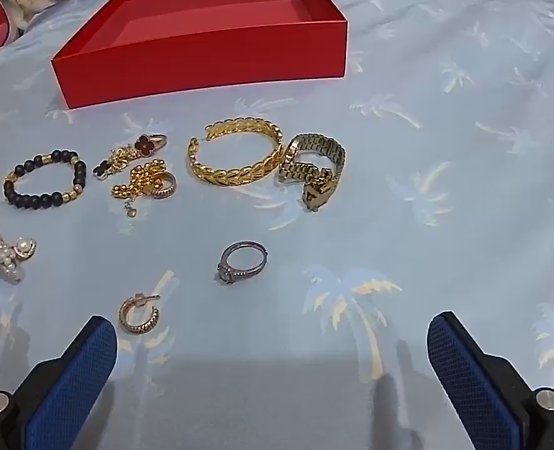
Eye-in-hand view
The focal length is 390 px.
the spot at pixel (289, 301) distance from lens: 161 mm.
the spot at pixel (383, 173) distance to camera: 215 mm.
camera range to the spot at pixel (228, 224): 193 mm.
